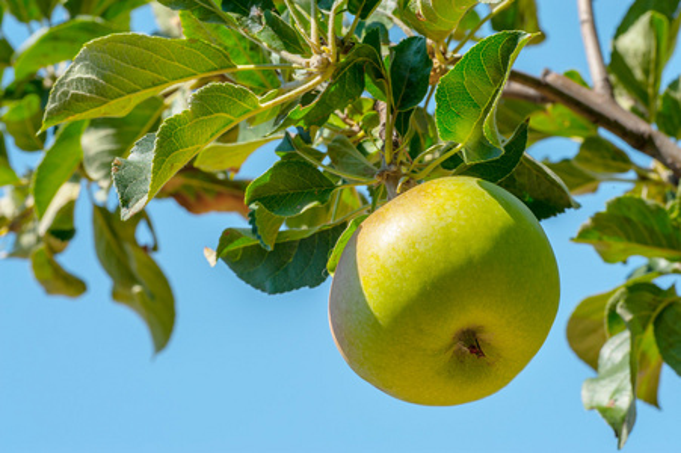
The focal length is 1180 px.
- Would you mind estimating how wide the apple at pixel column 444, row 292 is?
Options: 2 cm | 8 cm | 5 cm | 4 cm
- 8 cm
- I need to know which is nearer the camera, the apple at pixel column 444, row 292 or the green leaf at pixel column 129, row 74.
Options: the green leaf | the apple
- the apple
